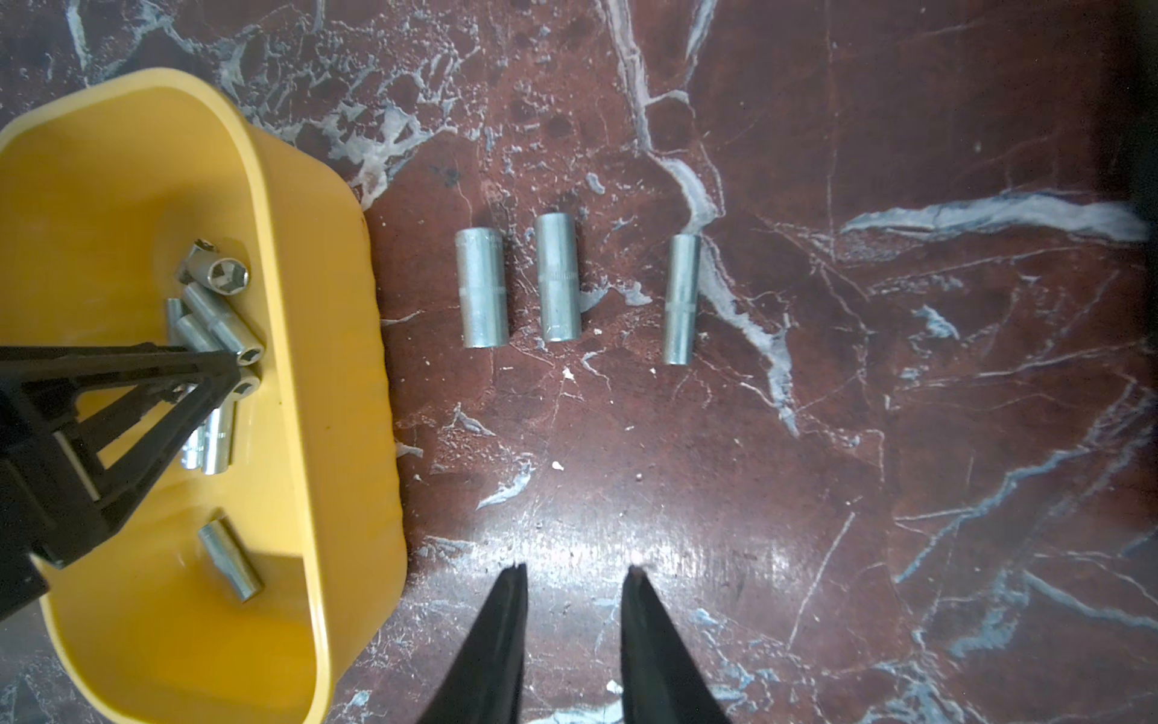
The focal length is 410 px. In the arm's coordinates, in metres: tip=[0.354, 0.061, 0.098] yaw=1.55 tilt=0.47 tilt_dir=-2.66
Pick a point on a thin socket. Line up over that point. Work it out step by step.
Thin socket: pixel (556, 257)
Spot straight below the gripper: (620, 469)
Offset right in the picture ≈ -0.025 m
Offset up in the picture ≈ 0.085 m
Picture right, in the arm's axes = (cos(yaw), sin(yaw)) = (cos(1.55), sin(1.55)) = (0.021, 1.000)
Picture up, in the arm's axes = (-sin(yaw), cos(yaw)) = (-1.000, 0.021)
Move = offset right · picture right + offset up · picture up = -0.025 · (0.021, 1.000) + 0.085 · (-1.000, 0.021) = (-0.086, -0.023) m
Goal = tip + move = (0.354, 0.061) + (-0.086, -0.023) = (0.268, 0.038) m
Length of the move = √((-0.086)² + (-0.023)²) = 0.089 m
Already lined up (within 0.02 m)? 0.089 ≥ 0.02, so no
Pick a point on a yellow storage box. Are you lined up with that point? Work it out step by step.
Yellow storage box: pixel (139, 167)
Spot straight below the gripper: (620, 469)
Offset right in the picture ≈ -0.226 m
Offset up in the picture ≈ 0.127 m
Picture right, in the arm's axes = (cos(yaw), sin(yaw)) = (cos(1.55), sin(1.55)) = (0.021, 1.000)
Picture up, in the arm's axes = (-sin(yaw), cos(yaw)) = (-1.000, 0.021)
Move = offset right · picture right + offset up · picture up = -0.226 · (0.021, 1.000) + 0.127 · (-1.000, 0.021) = (-0.132, -0.223) m
Goal = tip + move = (0.354, 0.061) + (-0.132, -0.223) = (0.222, -0.162) m
Length of the move = √((-0.132)² + (-0.223)²) = 0.259 m
Lined up (within 0.02 m)? 0.259 ≥ 0.02, so no
